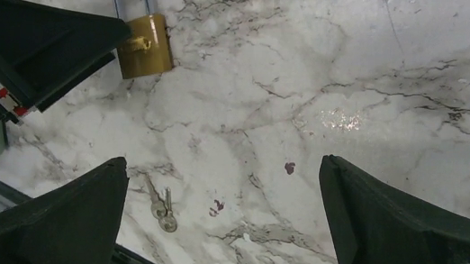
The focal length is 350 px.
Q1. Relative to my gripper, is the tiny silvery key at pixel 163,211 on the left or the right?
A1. Left

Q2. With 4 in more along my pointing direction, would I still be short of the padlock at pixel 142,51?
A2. Yes

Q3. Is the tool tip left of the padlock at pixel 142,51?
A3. No

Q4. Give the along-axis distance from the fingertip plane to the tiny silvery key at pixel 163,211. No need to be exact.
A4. Roughly 7 cm

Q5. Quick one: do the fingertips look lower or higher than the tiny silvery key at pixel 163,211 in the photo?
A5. Higher

